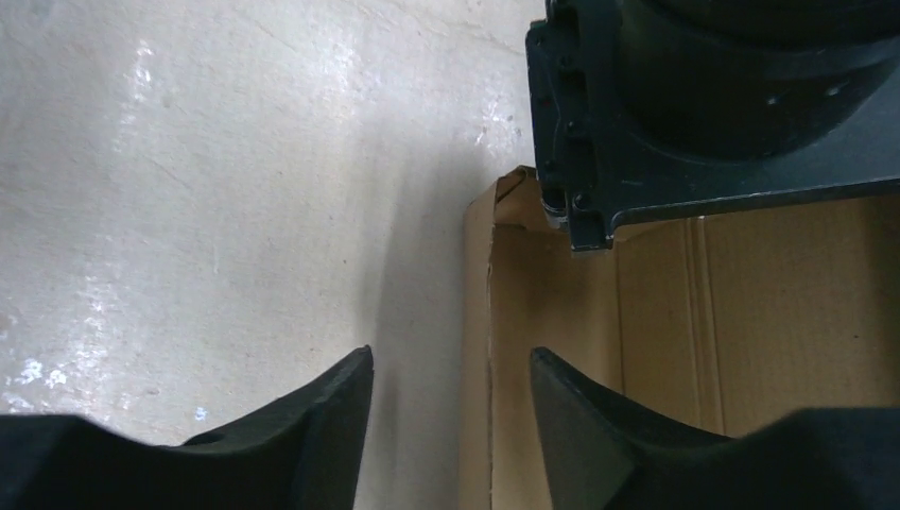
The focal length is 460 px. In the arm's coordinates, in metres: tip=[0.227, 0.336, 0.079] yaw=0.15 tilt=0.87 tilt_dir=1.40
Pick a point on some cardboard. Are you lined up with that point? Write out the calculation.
Cardboard: pixel (658, 319)
Where the gripper would land if lowered vertically: (402, 318)
Offset right in the image: about 0.117 m
Offset up in the image: about -0.003 m
Image right, in the arm's axes = (cos(yaw), sin(yaw)) = (cos(0.15), sin(0.15)) = (0.989, 0.149)
Image up, in the arm's axes = (-sin(yaw), cos(yaw)) = (-0.149, 0.989)
Move = offset right * image right + offset up * image up = 0.117 * (0.989, 0.149) + (-0.003) * (-0.149, 0.989) = (0.116, 0.014) m
Goal = tip + move = (0.227, 0.336) + (0.116, 0.014) = (0.343, 0.350) m
Distance to move = sqrt(0.116^2 + 0.014^2) = 0.117 m
Lined up (within 0.02 m)? 0.117 >= 0.02, so no
